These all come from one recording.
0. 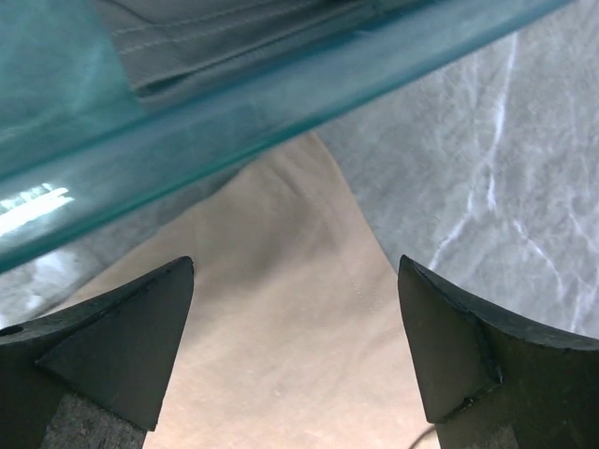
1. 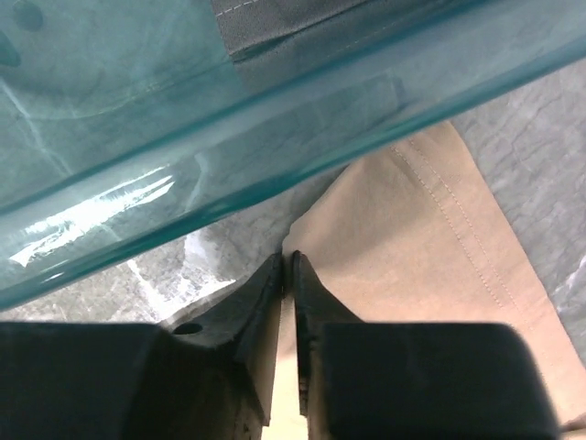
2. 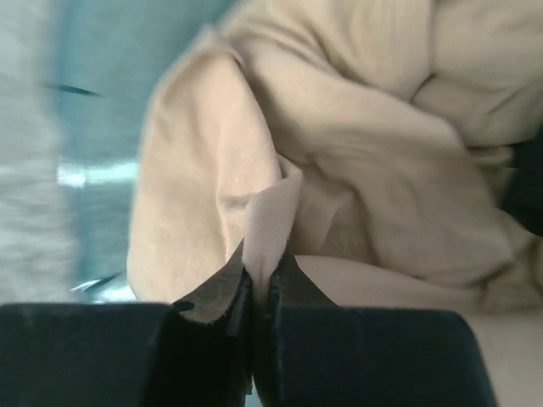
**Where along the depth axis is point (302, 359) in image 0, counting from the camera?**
7.4 inches

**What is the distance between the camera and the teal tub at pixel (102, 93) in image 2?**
9.4 inches

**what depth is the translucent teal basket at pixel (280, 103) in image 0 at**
5.9 inches

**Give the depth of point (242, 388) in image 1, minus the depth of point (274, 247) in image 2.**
-2.2 inches

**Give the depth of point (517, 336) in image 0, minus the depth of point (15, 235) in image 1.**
-2.3 inches

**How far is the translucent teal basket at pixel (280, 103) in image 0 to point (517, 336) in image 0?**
4.6 inches

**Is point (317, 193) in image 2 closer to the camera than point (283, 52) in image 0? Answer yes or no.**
no

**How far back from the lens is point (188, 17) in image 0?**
5.3 inches

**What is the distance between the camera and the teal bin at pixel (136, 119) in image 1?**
4.9 inches

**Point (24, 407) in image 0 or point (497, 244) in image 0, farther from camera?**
point (497, 244) in image 0

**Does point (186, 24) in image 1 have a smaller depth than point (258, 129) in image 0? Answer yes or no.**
yes

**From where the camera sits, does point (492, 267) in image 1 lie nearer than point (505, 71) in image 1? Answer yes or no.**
no

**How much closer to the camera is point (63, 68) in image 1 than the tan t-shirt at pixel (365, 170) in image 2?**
3.0 inches

